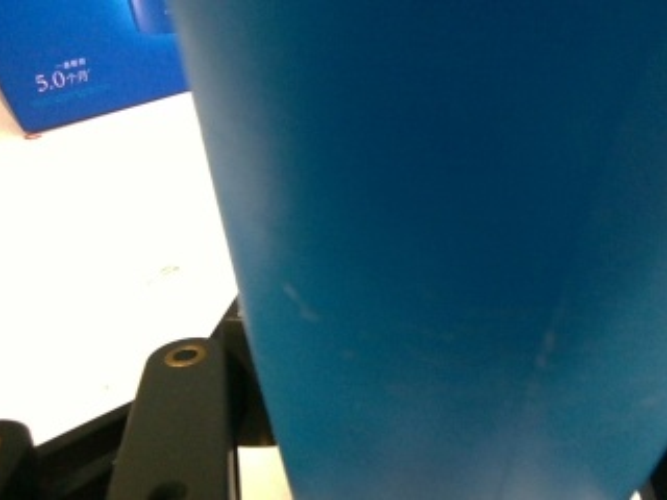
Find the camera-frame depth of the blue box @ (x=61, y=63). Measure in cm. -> That's 31.6 centimetres.
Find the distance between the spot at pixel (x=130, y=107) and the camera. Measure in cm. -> It's 35.5 centimetres away.
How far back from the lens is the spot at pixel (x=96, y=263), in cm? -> Around 22.2 centimetres.
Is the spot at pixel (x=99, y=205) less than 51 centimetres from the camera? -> Yep
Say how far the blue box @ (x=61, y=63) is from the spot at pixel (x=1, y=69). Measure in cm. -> Somewhere around 3.3 centimetres.
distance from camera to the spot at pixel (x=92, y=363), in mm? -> The camera is 180 millimetres from the spot at pixel (x=92, y=363).
